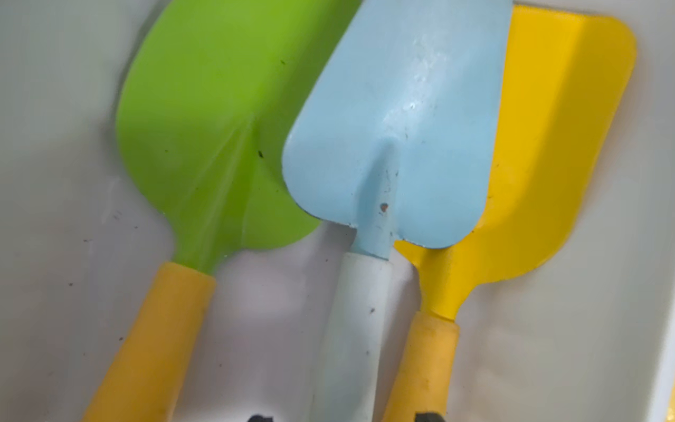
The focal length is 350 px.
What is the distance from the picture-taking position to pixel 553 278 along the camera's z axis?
0.12 meters

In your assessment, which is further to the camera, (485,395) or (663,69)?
(485,395)

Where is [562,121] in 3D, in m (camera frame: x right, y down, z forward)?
(0.075, -0.028, 0.119)

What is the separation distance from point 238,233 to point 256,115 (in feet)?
0.12

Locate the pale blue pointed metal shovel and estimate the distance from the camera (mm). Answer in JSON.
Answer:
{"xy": [403, 111], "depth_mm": 113}

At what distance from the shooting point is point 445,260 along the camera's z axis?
0.421ft

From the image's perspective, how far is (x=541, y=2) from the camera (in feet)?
0.39

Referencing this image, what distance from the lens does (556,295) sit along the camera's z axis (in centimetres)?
11.4

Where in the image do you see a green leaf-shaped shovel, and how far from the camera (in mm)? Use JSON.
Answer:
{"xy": [233, 111], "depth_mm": 114}

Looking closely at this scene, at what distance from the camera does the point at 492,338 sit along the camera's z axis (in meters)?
0.13

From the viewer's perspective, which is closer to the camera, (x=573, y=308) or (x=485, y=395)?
(x=573, y=308)

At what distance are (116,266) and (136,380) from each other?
3.4 cm

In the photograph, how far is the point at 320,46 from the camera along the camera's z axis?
0.389 ft

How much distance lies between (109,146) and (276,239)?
2.29 inches

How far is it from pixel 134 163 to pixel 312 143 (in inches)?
2.13

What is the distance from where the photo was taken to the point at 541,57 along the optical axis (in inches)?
4.72

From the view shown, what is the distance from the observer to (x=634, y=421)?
0.283ft

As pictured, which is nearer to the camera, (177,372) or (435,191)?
(177,372)

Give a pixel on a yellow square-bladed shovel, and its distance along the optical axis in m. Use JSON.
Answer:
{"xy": [557, 149], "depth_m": 0.120}

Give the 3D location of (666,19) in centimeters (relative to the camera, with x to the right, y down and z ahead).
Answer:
(9.1, -4.9, 10.1)
